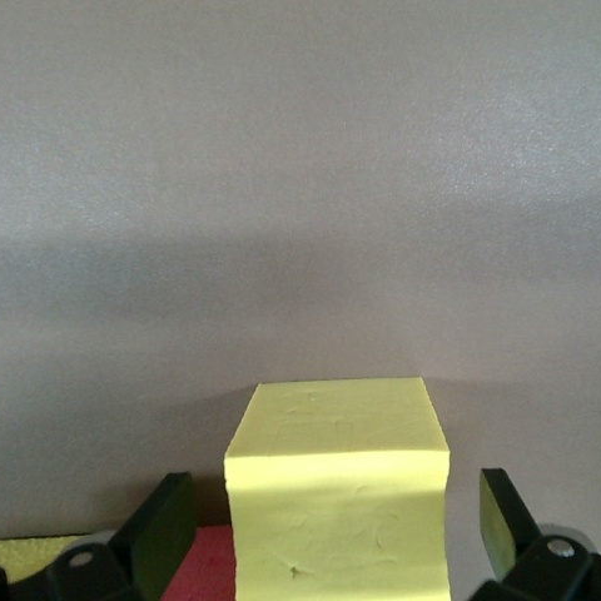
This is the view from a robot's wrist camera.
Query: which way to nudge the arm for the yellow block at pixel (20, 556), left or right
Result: Left
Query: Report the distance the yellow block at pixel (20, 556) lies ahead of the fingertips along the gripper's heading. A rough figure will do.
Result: 2 centimeters
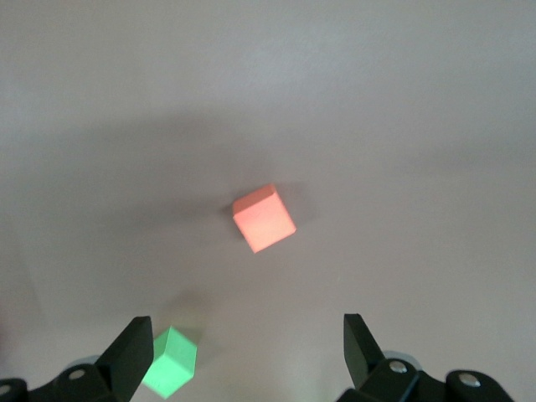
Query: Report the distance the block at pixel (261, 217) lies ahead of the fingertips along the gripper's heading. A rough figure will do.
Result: 26 centimeters
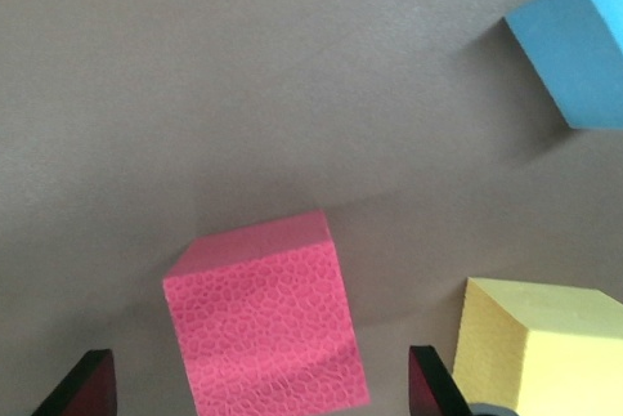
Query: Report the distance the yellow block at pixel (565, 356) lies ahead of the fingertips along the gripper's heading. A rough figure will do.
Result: 1 centimeter
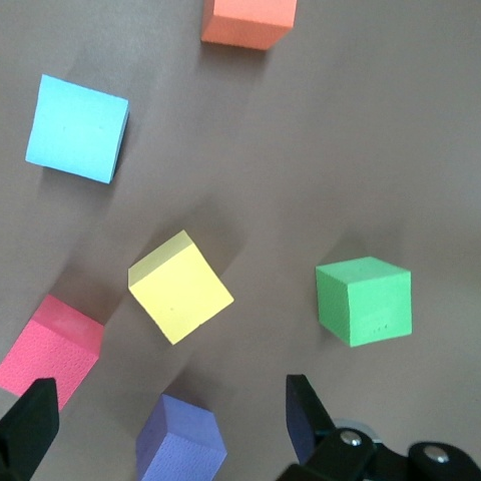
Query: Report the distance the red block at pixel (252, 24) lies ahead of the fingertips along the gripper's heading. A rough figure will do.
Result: 14 centimeters
